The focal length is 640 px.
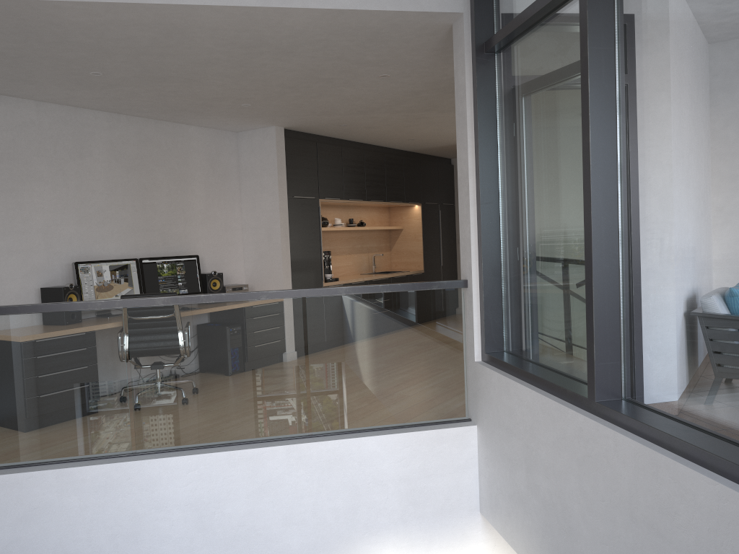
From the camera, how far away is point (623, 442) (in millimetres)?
2414

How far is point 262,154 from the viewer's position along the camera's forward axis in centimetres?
738

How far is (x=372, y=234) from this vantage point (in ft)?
32.8

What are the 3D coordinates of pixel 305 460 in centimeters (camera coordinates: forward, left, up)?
(376, 37, -108)

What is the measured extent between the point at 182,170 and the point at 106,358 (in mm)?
3700

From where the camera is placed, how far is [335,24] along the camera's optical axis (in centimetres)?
393

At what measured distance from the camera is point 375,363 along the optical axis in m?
3.92

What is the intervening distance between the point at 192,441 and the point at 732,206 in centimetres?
300

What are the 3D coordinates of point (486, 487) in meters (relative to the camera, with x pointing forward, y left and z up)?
(3.85, -0.71, -1.27)

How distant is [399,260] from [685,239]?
8.13m

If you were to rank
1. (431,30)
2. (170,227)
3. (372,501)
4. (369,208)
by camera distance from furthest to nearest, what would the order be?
(369,208) > (170,227) > (431,30) > (372,501)

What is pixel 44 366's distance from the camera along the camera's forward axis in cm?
354

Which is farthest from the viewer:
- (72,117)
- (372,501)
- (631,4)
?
(72,117)

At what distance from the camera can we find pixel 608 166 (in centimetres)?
264

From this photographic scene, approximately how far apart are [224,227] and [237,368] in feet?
12.9

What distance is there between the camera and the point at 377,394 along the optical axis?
12.9ft

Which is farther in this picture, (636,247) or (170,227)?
(170,227)

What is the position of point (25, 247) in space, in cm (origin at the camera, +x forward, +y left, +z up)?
(549, 295, 26)

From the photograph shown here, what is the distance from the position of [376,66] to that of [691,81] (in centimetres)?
306

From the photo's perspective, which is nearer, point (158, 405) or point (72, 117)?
point (158, 405)

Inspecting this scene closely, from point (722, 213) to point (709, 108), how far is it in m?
0.35

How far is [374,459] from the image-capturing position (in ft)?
12.6

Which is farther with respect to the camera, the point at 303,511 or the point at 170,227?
the point at 170,227
